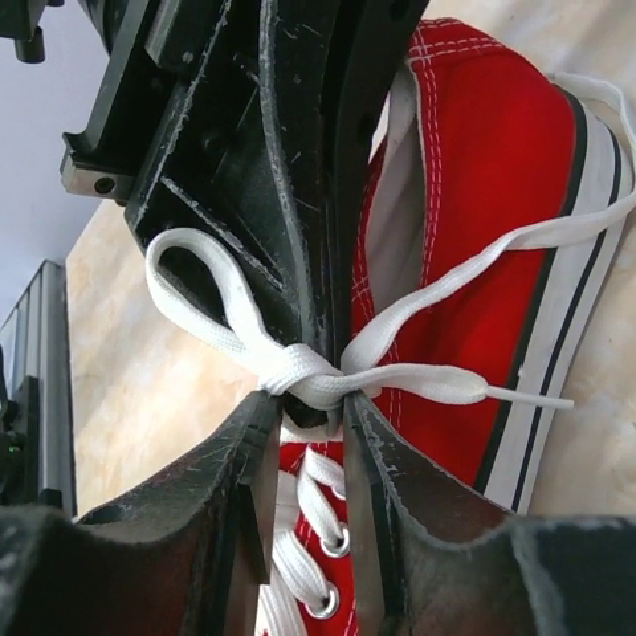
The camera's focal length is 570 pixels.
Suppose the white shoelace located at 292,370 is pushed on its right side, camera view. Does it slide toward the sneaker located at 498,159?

no

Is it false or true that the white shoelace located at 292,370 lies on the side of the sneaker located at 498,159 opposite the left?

false

